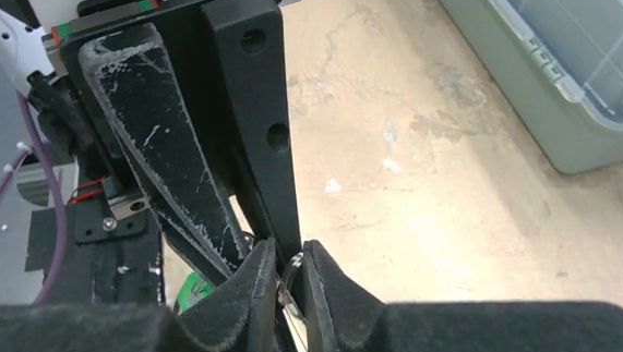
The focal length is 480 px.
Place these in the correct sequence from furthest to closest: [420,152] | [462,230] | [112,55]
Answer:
[420,152]
[462,230]
[112,55]

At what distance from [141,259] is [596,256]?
1.440 ft

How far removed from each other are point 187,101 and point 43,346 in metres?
0.119

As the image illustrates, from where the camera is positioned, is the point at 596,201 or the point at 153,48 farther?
the point at 596,201

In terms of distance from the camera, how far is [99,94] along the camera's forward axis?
0.122m

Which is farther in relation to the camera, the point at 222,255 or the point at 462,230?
the point at 462,230

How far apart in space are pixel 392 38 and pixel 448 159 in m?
0.196

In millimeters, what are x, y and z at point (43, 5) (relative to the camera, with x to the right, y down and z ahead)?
(-72, -46, 122)

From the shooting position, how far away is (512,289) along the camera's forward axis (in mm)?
450

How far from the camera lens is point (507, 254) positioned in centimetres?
46.8

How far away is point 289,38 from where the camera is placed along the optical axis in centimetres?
62.2

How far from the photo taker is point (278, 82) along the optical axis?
14.2cm

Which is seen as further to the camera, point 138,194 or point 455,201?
point 455,201

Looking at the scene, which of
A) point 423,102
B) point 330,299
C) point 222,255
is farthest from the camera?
point 423,102

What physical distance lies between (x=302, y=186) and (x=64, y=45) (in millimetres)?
393

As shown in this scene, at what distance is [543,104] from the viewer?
0.487 m

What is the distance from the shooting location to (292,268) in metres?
0.159

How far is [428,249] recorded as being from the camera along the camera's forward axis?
470 mm

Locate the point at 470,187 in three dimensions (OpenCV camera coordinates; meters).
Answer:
(0.167, 0.012, 0.506)

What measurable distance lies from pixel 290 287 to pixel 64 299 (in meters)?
0.357

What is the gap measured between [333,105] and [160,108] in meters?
0.444

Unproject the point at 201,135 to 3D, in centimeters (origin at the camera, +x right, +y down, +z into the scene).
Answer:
(-3.6, -1.3, 15.2)

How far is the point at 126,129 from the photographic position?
0.128 meters
